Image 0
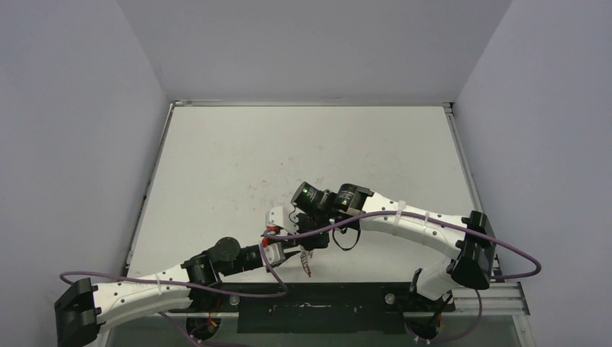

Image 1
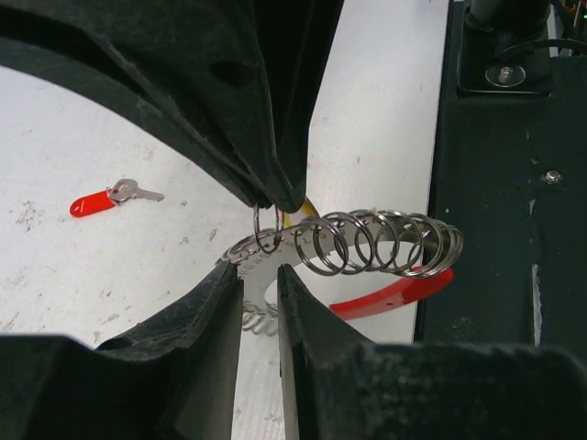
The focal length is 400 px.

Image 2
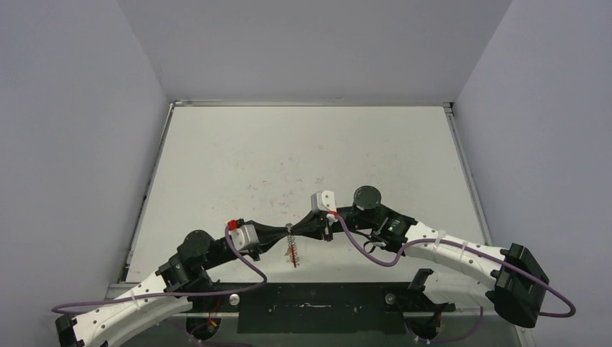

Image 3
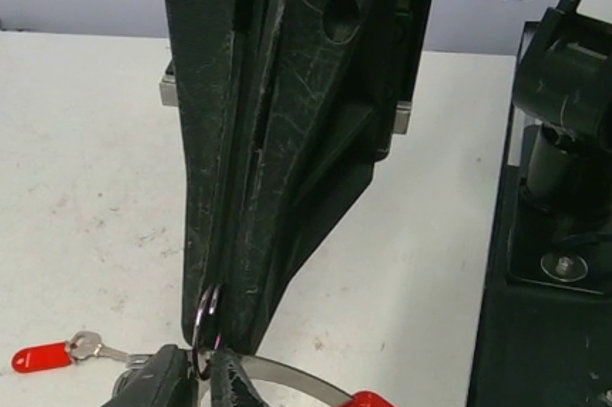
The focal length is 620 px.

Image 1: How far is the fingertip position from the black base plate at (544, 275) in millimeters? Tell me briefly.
202 mm from the fingertips.

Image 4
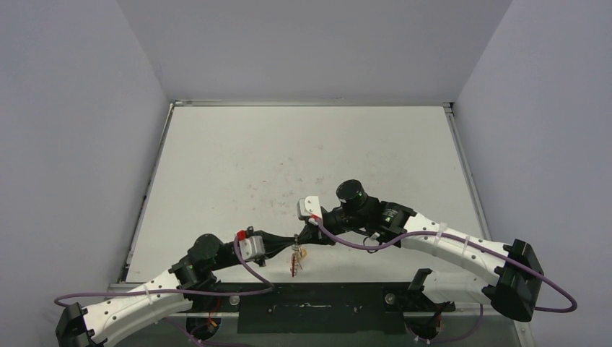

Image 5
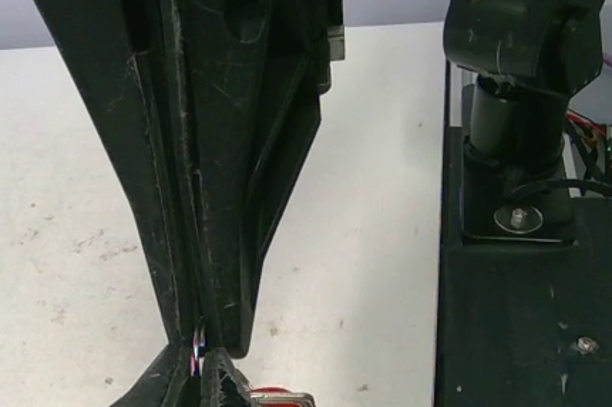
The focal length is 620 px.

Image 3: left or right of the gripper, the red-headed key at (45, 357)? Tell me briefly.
Should be left.

